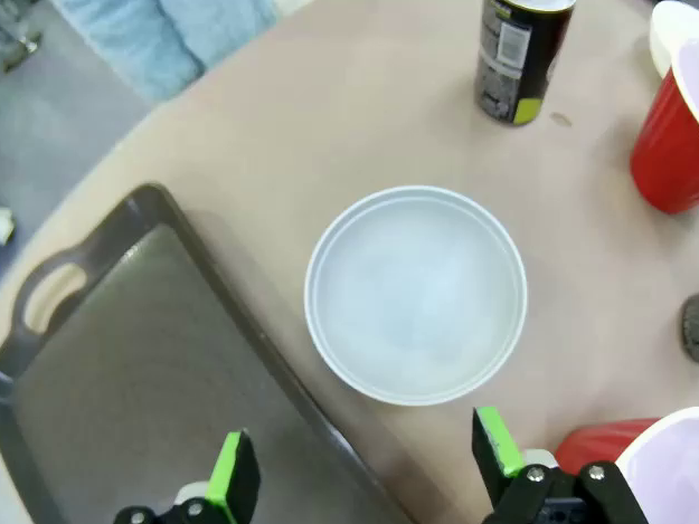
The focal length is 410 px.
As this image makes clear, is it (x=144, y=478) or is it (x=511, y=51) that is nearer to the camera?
(x=511, y=51)

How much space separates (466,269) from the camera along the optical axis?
9.24 inches

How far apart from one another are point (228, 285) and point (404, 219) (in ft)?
0.362

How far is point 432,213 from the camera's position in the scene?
21.8 cm

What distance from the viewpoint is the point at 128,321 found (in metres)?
0.266

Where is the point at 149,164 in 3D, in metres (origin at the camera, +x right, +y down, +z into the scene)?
(-0.164, -0.081, 0.300)

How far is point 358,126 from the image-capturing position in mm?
279

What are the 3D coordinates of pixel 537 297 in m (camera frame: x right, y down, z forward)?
(0.116, 0.022, 0.232)

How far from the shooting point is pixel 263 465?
0.228 m

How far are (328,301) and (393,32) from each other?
23.2 centimetres

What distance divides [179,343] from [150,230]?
0.090 meters

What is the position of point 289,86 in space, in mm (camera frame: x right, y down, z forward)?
(-47, -139, 298)

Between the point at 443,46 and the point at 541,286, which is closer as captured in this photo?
the point at 541,286

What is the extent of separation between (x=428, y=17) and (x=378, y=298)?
0.242 meters

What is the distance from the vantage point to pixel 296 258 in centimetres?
26.1

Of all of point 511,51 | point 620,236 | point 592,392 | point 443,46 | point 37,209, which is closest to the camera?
point 511,51

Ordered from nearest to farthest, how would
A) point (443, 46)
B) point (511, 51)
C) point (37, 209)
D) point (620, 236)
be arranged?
point (511, 51) → point (620, 236) → point (443, 46) → point (37, 209)

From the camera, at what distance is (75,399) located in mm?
257

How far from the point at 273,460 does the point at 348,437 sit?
0.050m

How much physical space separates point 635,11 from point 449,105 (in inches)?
10.15

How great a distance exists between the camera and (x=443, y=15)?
29.7 cm

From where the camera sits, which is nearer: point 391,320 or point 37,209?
point 391,320

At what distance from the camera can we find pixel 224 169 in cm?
28.7
